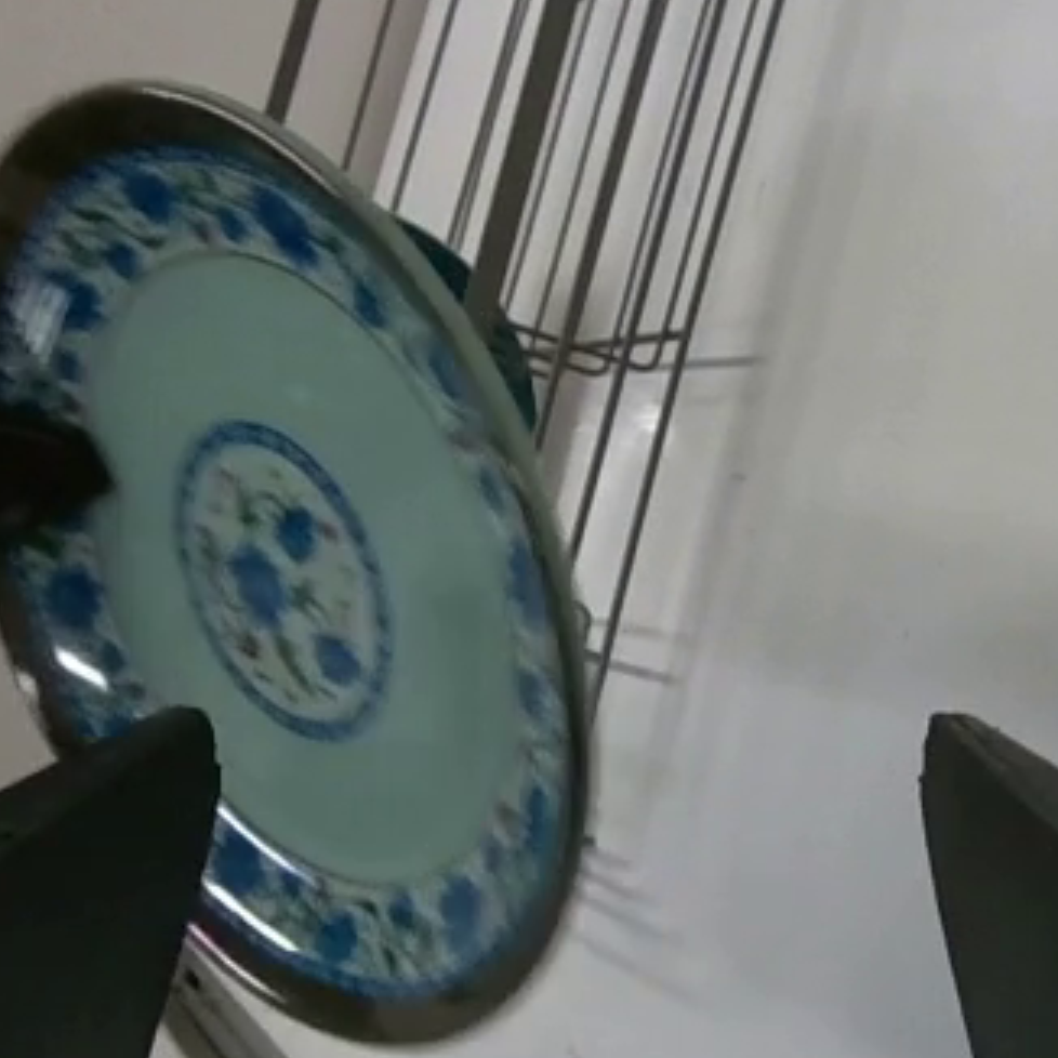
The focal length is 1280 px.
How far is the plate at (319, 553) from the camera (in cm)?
17.8
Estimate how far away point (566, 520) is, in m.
0.493
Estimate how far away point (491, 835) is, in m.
0.173
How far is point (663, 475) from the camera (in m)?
0.451
